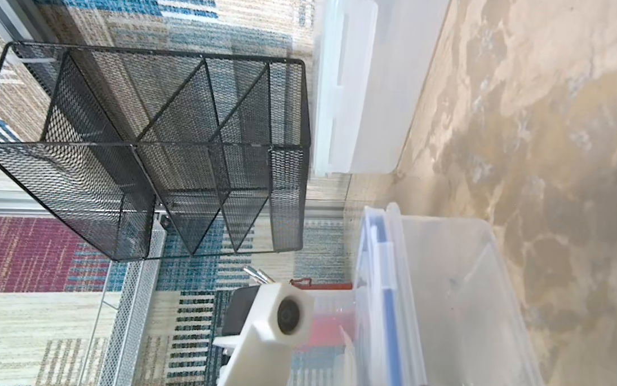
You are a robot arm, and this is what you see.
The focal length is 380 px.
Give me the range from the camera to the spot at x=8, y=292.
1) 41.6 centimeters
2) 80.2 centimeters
2) 80.2 centimeters
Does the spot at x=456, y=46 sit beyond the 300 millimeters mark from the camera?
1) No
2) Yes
1) No
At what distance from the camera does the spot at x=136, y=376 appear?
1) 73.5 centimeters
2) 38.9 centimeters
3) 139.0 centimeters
1) 73.5 centimeters
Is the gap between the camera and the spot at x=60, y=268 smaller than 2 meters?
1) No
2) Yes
2) Yes
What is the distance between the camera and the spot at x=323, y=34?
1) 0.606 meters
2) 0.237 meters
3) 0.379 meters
2) 0.237 meters
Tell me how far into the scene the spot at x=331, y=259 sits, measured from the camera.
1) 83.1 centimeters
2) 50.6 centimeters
1) 83.1 centimeters
